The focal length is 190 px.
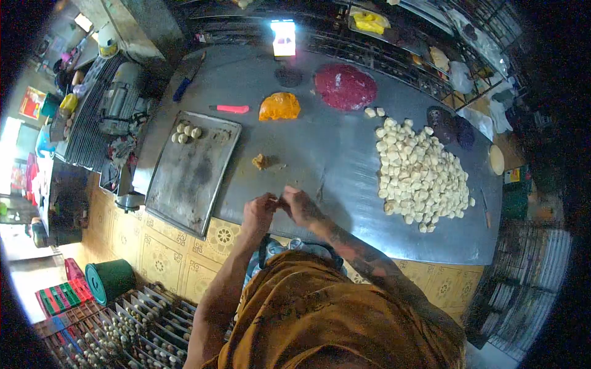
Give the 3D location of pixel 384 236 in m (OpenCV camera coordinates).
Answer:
(0.361, 0.179, 0.621)

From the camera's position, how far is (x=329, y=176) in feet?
2.13

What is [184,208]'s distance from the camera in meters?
0.63

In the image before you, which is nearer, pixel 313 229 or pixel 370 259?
pixel 370 259

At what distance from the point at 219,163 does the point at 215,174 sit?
43mm

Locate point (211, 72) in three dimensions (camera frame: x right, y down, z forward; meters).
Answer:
(-0.333, -0.500, 0.664)

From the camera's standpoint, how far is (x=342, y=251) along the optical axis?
438 millimetres

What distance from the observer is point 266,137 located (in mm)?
666

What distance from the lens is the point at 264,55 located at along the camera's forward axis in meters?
0.67

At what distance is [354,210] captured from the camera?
0.63 metres

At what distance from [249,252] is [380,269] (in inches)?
12.76

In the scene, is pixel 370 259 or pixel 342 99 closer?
pixel 370 259

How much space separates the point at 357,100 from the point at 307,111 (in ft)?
0.65

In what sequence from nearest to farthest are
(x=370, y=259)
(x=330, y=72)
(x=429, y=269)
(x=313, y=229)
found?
(x=370, y=259), (x=313, y=229), (x=330, y=72), (x=429, y=269)

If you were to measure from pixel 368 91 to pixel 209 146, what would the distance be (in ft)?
2.14

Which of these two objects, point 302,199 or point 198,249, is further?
point 198,249

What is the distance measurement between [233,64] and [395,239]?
973 mm

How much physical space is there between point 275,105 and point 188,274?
4.895ft

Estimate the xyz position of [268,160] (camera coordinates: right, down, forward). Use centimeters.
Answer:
(-6.7, -9.4, 65.2)

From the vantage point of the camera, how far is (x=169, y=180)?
0.64 metres

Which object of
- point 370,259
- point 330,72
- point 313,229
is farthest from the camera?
point 330,72

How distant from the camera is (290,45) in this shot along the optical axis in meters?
0.48

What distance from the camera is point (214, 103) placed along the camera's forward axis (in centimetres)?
66.8
